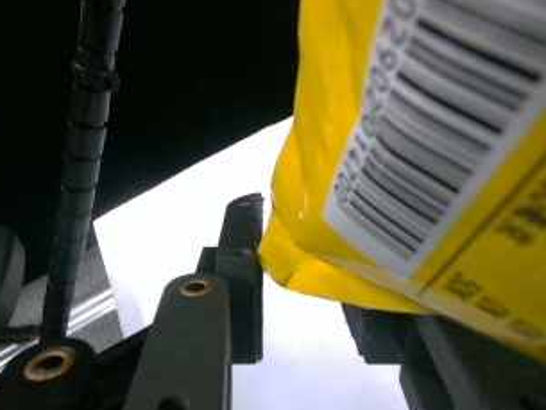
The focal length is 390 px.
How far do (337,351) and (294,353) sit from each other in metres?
0.023

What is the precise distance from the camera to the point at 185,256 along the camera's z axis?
28.1 centimetres

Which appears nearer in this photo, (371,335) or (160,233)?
(371,335)

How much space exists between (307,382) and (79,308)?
119.4cm

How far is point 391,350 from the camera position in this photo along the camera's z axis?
0.079 meters

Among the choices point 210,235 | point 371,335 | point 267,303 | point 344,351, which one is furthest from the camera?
point 210,235

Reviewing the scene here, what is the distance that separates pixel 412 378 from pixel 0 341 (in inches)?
55.15

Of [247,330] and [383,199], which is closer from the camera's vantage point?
[383,199]

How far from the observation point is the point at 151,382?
0.174 feet

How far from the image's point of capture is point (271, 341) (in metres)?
0.217

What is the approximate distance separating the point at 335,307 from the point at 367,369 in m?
0.039

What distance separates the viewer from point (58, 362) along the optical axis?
0.198 ft

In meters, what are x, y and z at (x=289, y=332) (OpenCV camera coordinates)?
(0.009, 0.071, 0.218)

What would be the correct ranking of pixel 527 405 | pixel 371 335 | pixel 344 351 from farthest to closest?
pixel 344 351 > pixel 371 335 > pixel 527 405

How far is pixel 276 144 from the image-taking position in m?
0.347

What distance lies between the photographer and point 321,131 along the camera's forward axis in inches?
2.28

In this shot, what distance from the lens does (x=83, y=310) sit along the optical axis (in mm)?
1180

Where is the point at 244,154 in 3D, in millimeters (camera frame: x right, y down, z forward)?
(-26, -45, 349)

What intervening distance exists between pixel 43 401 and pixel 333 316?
0.181 m

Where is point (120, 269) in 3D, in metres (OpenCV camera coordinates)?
(-0.115, 0.049, 0.291)

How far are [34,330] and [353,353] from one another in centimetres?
122.5

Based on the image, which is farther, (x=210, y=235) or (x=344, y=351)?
(x=210, y=235)

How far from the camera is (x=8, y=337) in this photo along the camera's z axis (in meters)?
1.134
